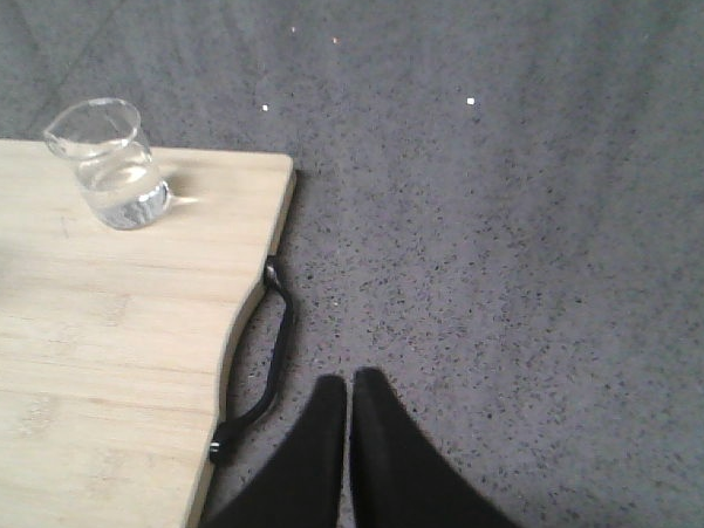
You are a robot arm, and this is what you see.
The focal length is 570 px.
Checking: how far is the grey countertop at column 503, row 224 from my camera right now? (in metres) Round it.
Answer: Its depth is about 0.34 metres.
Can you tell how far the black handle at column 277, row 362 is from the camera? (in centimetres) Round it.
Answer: 28 centimetres or so.
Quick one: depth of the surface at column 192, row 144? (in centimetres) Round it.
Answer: It's 40 centimetres away.
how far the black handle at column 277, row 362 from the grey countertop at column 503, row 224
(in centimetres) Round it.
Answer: Straight line: 16 centimetres.
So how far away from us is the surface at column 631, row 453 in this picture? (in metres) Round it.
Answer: The surface at column 631, row 453 sits about 0.25 metres away.
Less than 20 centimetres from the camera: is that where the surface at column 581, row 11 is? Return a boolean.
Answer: false
